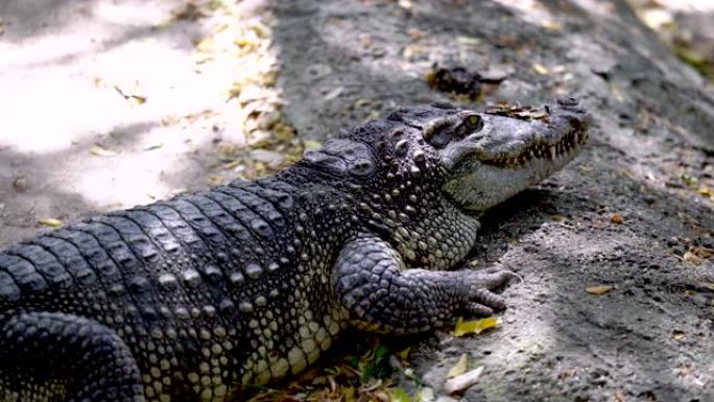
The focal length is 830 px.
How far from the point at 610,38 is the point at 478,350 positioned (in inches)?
203

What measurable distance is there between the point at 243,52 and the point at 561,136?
336 centimetres

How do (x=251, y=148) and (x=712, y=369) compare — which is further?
(x=251, y=148)

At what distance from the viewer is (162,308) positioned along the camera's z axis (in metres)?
3.62

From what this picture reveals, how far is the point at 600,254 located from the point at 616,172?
126cm

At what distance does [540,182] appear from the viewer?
4973 mm

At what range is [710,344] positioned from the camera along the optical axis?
3793 mm

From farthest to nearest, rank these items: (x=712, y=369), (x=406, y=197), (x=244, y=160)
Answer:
(x=244, y=160), (x=406, y=197), (x=712, y=369)

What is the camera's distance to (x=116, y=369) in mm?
3428

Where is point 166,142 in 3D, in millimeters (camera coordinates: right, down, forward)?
(-1404, -431, 6121)

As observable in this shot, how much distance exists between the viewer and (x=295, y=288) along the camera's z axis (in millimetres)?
3906

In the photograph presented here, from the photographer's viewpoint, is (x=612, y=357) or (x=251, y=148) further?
(x=251, y=148)

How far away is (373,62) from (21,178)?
9.29 ft

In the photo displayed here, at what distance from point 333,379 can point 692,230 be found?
240 centimetres

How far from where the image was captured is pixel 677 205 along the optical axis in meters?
5.27

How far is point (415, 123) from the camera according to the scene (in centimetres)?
455

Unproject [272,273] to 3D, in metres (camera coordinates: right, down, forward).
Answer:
(-0.39, 0.34, 3.87)

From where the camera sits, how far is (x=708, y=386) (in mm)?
3545

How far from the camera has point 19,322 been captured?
341 cm

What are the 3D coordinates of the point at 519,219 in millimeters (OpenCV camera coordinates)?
(931, 108, 4762)

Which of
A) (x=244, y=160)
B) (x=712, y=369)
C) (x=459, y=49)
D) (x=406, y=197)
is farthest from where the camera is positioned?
(x=459, y=49)

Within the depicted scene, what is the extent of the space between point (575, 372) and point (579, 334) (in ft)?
0.84

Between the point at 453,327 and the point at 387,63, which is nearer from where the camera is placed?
the point at 453,327
